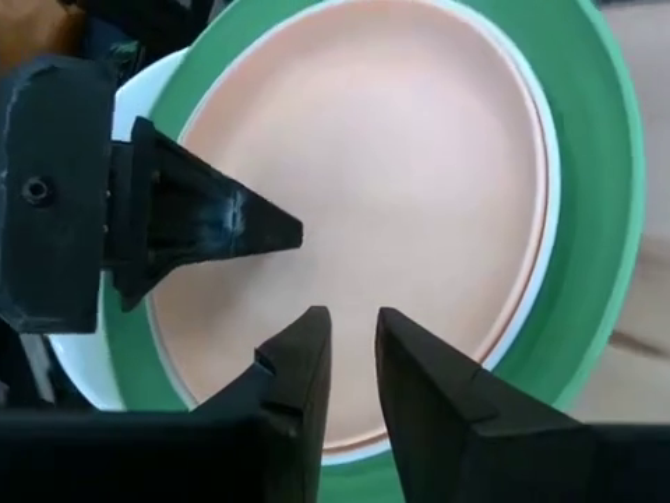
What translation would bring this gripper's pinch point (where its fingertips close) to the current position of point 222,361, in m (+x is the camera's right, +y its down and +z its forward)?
(-0.055, 0.031, 0.096)

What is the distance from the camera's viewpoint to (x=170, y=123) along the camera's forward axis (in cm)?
23.6

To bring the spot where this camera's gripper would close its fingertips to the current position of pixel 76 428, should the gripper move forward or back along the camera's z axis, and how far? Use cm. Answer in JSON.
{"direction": "back", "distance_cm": 7.6}

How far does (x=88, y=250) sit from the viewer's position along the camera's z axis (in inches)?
3.62

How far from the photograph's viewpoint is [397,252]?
0.20m

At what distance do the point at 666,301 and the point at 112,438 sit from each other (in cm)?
21.1

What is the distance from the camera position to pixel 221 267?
225 millimetres

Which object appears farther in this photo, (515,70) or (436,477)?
(515,70)

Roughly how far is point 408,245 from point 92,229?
13.1 centimetres

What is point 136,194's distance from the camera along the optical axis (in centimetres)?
13.1

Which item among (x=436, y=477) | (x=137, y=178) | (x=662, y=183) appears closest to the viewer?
(x=436, y=477)

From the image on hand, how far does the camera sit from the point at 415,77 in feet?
0.66

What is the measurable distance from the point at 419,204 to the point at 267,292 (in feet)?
0.27

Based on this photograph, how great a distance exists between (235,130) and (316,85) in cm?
4.8

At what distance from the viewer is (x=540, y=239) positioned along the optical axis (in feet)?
0.49

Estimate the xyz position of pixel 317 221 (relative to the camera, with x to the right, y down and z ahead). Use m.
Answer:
(-0.009, -0.014, 0.219)

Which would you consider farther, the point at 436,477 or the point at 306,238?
the point at 306,238

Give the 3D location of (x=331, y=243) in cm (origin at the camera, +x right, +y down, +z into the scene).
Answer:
(-0.2, -0.4, 21.4)

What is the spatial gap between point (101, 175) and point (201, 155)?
14.6cm

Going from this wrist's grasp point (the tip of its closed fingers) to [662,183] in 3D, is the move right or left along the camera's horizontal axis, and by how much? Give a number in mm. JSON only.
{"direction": "right", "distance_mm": 131}

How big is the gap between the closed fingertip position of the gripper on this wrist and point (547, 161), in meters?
0.09

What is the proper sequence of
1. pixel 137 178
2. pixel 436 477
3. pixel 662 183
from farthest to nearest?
pixel 662 183
pixel 137 178
pixel 436 477

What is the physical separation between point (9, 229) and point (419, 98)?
0.546ft

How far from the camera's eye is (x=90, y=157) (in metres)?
0.09

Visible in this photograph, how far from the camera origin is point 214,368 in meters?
0.20

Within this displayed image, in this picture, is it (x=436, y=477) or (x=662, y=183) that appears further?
(x=662, y=183)

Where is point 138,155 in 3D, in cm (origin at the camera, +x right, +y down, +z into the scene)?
(-5.9, -2.8, 13.1)
